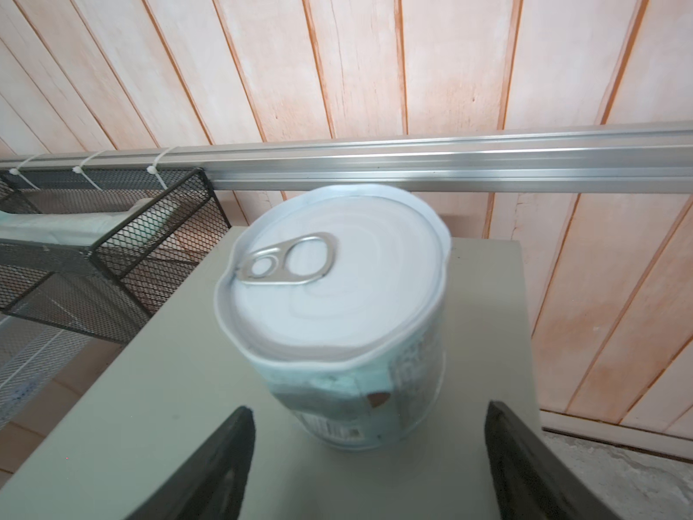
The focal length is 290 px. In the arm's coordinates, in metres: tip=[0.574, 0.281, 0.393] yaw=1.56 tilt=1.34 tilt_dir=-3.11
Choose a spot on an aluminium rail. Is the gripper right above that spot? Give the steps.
Aluminium rail: at (509, 157)
Spot straight below the gripper: (373, 449)
Gap right in the image ≈ 0.101 m
Gap up in the image ≈ 0.148 m
Image right, in the arm's axes = (cos(yaw), sin(yaw)) = (cos(1.56), sin(1.56)) = (0.011, 1.000)
Image up, in the arm's axes = (-sin(yaw), cos(yaw)) = (-1.000, 0.011)
Move = gap right × image right + gap up × image up = 0.101 × (0.011, 1.000) + 0.148 × (-1.000, 0.011) = (-0.147, 0.103) m
Target = tip + move = (0.574, 0.281) + (-0.147, 0.103) = (0.427, 0.384) m
Length of the move = √((-0.147)² + 0.103²) = 0.179 m
Lined up (within 0.02 m)? 0.179 ≥ 0.02, so no
